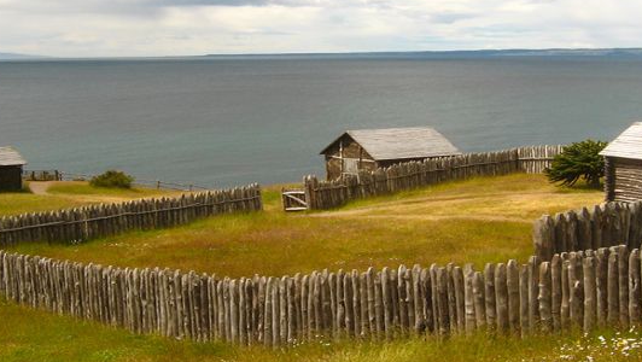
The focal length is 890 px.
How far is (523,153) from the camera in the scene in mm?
47250

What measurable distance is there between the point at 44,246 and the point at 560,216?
1781cm

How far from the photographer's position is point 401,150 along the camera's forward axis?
46.9 metres

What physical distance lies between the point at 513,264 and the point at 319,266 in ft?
33.8

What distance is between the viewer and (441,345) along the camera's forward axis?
14.7m

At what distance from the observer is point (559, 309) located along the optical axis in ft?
46.3

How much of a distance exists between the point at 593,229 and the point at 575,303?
693 cm

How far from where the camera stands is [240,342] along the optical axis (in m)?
17.9

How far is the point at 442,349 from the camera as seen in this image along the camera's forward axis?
566 inches

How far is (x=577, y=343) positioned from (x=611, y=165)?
2272 centimetres

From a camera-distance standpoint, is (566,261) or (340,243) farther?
(340,243)

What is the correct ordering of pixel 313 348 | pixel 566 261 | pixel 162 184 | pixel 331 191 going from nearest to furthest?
pixel 566 261
pixel 313 348
pixel 331 191
pixel 162 184

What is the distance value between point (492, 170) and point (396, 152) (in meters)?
5.07

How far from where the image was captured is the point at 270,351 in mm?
17093

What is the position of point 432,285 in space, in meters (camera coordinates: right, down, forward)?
(1.93, 1.80, 15.36)

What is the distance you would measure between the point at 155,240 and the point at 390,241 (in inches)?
336

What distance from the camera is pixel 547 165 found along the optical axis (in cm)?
4614

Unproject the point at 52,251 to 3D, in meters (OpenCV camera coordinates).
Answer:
(-8.88, 2.34, 29.36)

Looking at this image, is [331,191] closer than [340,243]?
No

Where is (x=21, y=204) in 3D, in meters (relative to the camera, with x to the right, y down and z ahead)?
(-15.17, 1.19, 44.89)

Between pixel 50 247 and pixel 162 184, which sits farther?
pixel 162 184

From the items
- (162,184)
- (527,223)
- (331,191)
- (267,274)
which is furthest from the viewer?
(162,184)

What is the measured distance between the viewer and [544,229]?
1939cm
